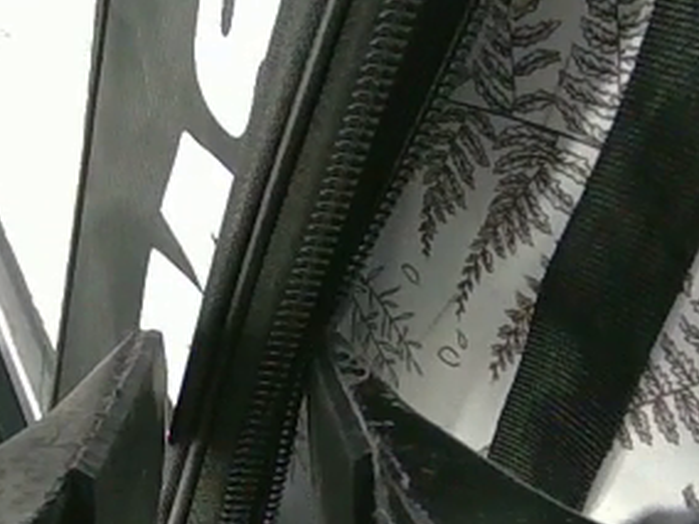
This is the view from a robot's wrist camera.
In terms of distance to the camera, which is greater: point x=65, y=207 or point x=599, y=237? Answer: point x=65, y=207
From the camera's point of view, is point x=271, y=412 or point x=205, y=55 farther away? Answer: point x=205, y=55
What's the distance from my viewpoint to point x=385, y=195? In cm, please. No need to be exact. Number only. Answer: 14
